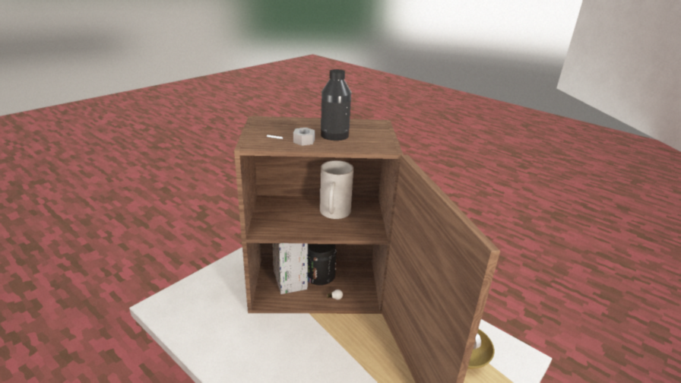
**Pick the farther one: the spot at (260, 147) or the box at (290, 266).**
The box at (290, 266)

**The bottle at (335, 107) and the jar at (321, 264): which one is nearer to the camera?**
The bottle

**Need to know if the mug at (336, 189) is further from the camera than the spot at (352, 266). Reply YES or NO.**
NO

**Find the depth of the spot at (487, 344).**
94.1 centimeters

